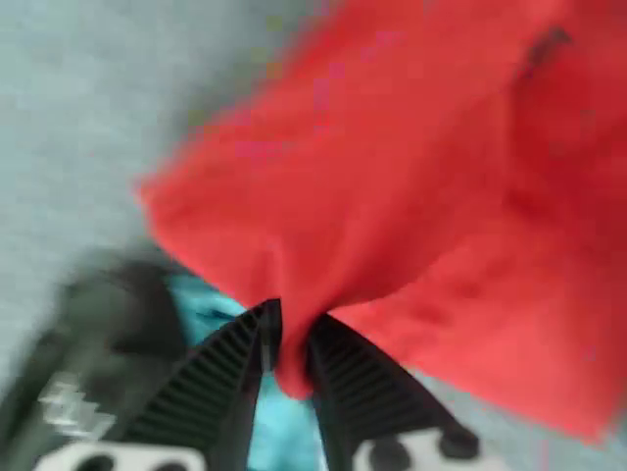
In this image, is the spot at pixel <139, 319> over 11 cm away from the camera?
yep
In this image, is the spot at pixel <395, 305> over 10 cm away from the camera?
yep
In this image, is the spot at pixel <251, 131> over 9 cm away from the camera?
yep
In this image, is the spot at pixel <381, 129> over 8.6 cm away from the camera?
yep
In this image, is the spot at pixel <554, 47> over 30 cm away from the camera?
nope
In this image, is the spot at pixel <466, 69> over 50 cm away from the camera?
nope
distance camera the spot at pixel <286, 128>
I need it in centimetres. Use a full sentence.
The spot at pixel <286, 128> has a depth from the camera of 21.1 cm.
